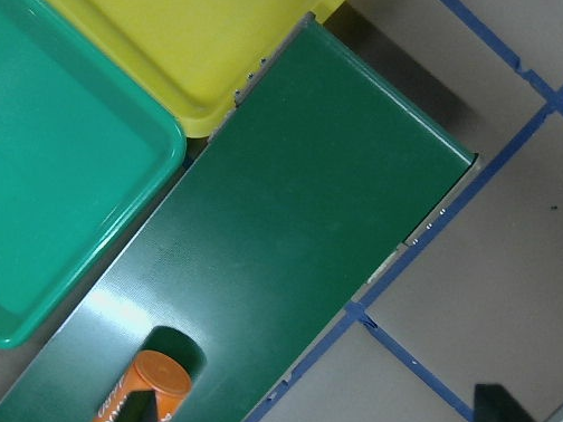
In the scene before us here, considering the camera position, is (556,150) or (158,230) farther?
(556,150)

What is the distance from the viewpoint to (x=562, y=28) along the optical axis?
1.359 ft

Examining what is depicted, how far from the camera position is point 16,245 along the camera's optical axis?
1.463ft

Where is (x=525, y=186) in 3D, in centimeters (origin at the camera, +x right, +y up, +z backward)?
(20.0, 2.0, -43.0)

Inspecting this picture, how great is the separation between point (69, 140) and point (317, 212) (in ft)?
0.724

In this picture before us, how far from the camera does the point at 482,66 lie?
1.374 feet

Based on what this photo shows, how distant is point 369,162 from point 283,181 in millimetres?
61

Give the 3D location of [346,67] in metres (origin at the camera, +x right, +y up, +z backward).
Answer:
(0.045, 0.098, -0.357)

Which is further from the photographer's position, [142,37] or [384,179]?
[142,37]

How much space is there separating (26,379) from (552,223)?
1.431 ft

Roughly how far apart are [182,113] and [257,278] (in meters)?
0.143

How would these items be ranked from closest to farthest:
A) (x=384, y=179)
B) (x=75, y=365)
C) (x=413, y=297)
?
(x=384, y=179)
(x=75, y=365)
(x=413, y=297)

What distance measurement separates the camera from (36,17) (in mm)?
417

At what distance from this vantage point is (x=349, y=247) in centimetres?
36.8

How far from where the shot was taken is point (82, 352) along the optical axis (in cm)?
38.7

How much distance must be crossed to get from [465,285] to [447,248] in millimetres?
35

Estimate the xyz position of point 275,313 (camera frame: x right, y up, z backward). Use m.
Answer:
(-0.004, -0.074, -0.376)

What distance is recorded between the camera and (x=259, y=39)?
16.56 inches

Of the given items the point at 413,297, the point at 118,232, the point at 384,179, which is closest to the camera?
the point at 384,179

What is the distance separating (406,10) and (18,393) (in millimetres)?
424

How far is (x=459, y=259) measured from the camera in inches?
17.24

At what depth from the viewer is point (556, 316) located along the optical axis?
0.442 m

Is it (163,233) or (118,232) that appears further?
(118,232)
